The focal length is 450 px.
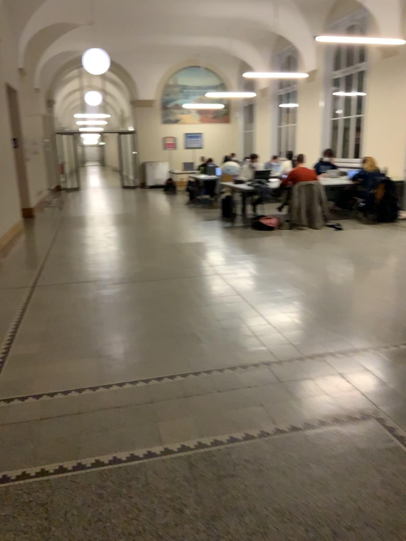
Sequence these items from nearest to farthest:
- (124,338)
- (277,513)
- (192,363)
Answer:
1. (277,513)
2. (192,363)
3. (124,338)

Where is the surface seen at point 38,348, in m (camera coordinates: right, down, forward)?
(-1.20, 0.62, 3.32)

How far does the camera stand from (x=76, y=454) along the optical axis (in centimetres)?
215

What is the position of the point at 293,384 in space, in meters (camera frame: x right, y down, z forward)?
(0.56, 0.73, 2.77)

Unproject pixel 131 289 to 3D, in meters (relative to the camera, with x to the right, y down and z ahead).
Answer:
(-0.73, 0.26, 4.63)

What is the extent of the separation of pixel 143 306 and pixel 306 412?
2046 mm

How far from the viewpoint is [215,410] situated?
8.23 feet

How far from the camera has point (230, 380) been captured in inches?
112

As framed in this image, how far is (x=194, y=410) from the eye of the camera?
98.9 inches

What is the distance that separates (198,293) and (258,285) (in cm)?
66

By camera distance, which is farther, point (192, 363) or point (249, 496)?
point (192, 363)

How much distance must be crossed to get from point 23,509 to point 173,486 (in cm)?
61

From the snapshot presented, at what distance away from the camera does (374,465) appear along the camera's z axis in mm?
2061

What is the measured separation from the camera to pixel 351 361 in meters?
3.04

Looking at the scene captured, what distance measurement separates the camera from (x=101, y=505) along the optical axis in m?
1.85

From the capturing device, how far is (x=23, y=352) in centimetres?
326

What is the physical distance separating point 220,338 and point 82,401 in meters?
1.21

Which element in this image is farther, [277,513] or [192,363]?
[192,363]

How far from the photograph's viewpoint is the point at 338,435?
228 centimetres

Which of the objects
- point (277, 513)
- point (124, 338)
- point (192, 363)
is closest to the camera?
point (277, 513)

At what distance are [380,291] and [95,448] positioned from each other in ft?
10.7

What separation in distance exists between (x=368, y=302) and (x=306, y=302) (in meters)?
0.56
